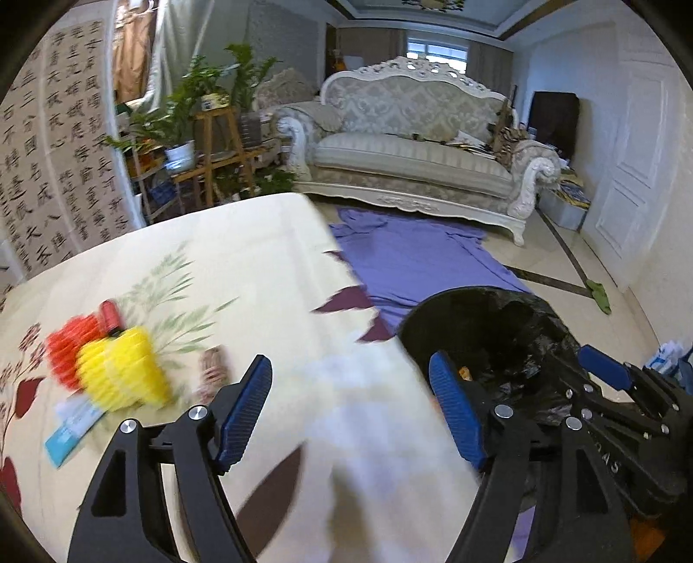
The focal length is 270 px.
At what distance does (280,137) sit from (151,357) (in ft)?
5.871

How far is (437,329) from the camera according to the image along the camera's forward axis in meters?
0.339

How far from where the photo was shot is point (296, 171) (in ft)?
5.356

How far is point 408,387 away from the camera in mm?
163

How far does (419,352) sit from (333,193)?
1554 millimetres

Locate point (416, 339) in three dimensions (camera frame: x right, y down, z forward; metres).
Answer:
(0.080, 0.059, 0.314)

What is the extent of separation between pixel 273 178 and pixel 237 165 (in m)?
0.286

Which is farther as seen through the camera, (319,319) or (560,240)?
(560,240)

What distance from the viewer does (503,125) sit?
145.9 cm

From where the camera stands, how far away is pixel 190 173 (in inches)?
41.15

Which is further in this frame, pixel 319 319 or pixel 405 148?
pixel 405 148

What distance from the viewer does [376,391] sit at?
162 millimetres

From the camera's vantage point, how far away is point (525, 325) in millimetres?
324

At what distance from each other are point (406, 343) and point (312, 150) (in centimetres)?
159.0

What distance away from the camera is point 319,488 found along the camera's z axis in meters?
0.115

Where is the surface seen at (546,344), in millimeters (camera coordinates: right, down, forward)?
(281, 77, 300)

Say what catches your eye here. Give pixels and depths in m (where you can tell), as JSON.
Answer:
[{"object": "bin", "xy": [490, 334], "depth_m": 0.363}, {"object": "small patterned wrapper", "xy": [215, 368], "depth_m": 0.155}, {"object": "blue-white packet", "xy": [74, 429]}, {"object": "cream floral cloth", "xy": [217, 260], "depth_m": 0.263}]
